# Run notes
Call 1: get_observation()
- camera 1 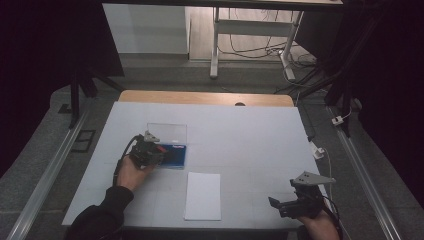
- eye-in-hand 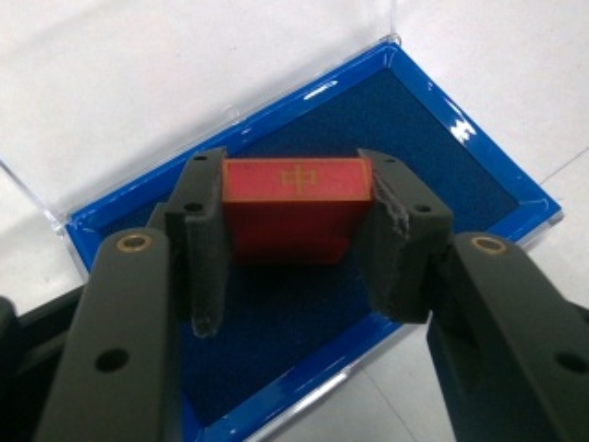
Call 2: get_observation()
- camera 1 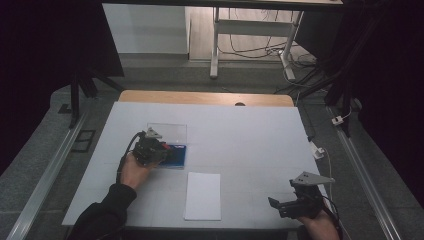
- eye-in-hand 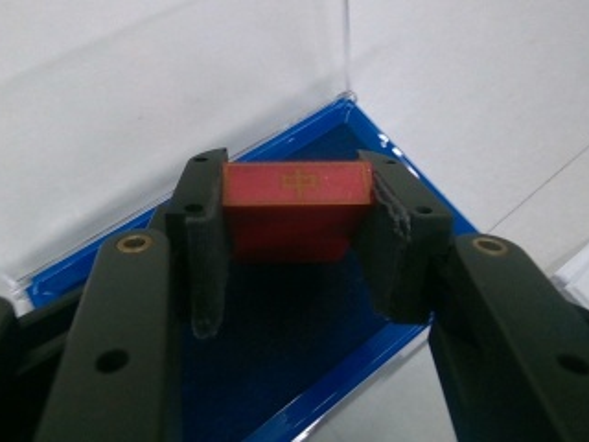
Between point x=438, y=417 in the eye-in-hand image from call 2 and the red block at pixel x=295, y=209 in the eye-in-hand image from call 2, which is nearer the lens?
The red block at pixel x=295, y=209 in the eye-in-hand image from call 2 sits closer.
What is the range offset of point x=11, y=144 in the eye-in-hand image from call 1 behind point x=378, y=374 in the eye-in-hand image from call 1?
Just about 2.2 cm.
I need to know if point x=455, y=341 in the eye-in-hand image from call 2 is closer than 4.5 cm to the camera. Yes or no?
No.
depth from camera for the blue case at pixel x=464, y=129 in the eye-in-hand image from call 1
13.9 cm or so.
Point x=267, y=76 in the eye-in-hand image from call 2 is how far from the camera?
Roughly 18.0 cm from the viewpoint.
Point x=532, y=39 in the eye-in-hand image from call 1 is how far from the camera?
17.6 cm from the camera.
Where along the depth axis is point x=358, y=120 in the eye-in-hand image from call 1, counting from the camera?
Roughly 14.0 cm from the viewpoint.
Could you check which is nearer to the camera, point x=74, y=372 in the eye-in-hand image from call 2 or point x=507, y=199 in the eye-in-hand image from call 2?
That's point x=74, y=372 in the eye-in-hand image from call 2.
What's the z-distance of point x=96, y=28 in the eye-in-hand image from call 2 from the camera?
18.1 cm from the camera.
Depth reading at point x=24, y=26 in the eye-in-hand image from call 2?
The camera is 17.7 cm from point x=24, y=26 in the eye-in-hand image from call 2.
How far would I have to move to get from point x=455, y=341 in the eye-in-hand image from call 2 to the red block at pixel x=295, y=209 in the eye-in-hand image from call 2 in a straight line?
roughly 4.4 cm
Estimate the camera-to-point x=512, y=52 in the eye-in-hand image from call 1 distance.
About 17.3 cm.
